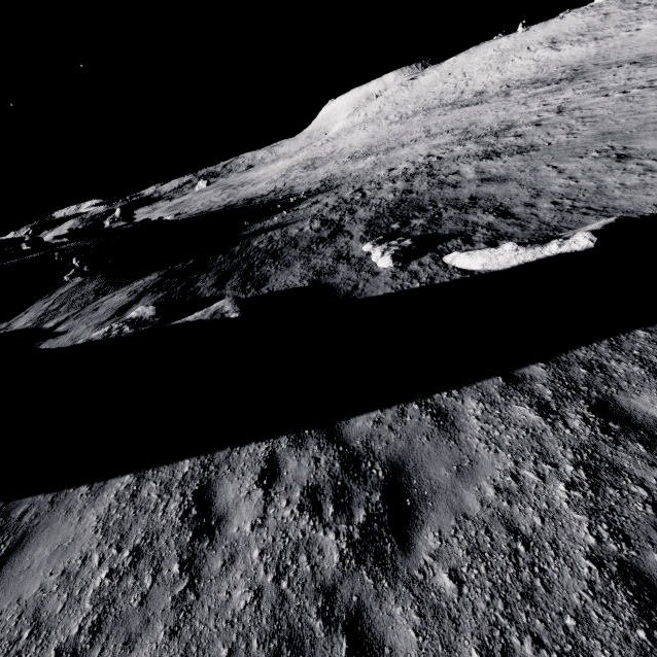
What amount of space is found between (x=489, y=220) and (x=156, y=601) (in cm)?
1270

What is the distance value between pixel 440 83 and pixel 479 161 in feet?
173

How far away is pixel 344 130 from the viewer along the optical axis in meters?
72.0

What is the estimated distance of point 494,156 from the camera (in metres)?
19.0

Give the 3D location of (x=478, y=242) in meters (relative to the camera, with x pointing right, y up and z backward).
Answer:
(4.57, 2.63, -10.04)

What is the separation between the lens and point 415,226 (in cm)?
1287

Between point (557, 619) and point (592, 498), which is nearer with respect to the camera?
point (557, 619)

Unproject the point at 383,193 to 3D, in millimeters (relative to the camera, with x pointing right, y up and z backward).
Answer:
(3219, 7925, -19225)

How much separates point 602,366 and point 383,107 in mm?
78655

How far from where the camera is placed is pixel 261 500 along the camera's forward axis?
4.65 meters

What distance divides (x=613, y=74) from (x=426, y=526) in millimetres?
38240

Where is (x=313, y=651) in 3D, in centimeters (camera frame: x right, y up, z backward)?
(-14, -313, -320)

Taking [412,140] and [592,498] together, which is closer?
[592,498]

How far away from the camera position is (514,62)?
48140mm

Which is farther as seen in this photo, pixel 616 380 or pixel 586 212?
pixel 586 212

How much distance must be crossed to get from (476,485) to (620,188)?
1184cm

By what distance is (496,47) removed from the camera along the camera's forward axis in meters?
56.2

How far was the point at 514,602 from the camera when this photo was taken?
313cm

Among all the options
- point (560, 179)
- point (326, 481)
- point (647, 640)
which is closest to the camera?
point (647, 640)

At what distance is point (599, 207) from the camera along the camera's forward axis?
392 inches

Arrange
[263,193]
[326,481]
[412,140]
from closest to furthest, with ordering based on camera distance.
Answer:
[326,481]
[412,140]
[263,193]

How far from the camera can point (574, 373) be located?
5117 mm

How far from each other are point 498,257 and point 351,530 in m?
7.36
